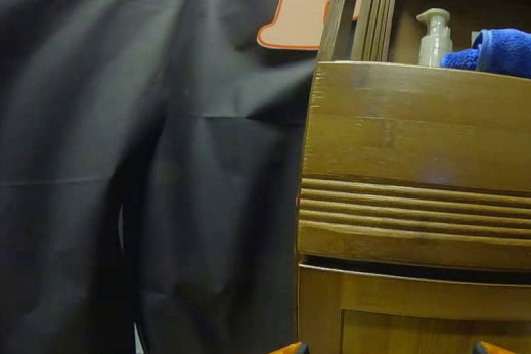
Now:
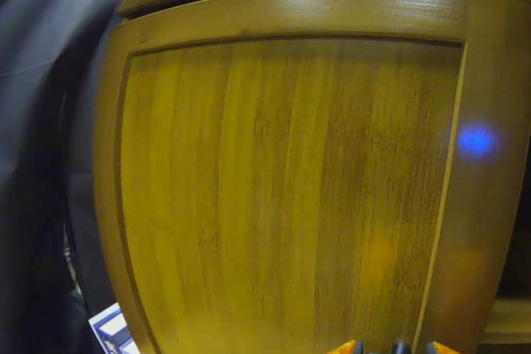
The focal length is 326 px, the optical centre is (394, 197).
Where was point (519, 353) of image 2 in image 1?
out of view
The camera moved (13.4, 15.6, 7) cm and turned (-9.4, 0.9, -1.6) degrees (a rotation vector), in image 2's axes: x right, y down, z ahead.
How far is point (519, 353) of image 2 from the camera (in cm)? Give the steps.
Same point in image 1: out of view, so can't triangulate
Estimated depth ≈ 52.6 cm
